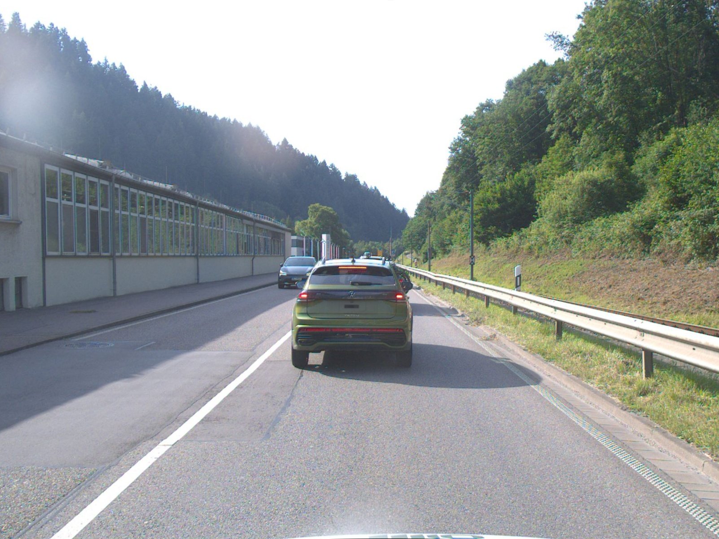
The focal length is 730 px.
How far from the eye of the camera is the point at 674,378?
779 cm

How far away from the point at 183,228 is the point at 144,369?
2586cm

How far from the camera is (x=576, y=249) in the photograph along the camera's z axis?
50436 mm

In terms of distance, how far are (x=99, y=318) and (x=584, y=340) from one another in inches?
432

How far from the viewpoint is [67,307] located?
20.1m

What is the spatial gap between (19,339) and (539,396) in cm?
908

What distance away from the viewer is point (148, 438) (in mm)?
6181

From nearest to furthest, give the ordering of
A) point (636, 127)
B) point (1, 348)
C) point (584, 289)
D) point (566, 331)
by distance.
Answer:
point (1, 348), point (566, 331), point (584, 289), point (636, 127)

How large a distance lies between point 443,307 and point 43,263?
11.7m

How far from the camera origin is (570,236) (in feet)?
172

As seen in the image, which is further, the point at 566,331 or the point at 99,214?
the point at 99,214

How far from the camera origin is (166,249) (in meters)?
32.0

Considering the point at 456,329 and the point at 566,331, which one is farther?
the point at 456,329

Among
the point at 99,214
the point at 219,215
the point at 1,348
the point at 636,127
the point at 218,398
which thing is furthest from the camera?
the point at 636,127

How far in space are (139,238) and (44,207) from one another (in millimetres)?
8122

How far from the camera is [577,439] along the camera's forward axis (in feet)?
20.7

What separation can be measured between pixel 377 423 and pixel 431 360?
4315 millimetres

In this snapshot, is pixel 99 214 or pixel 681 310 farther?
pixel 681 310

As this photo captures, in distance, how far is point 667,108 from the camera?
221ft

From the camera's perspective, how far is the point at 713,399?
6990 mm

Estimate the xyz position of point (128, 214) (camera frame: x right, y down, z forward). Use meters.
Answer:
(-8.44, -1.92, 26.87)

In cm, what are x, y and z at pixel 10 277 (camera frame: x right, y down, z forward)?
(-870, 20, 1848)

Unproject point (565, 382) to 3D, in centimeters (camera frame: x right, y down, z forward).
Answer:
(264, 137, 920)
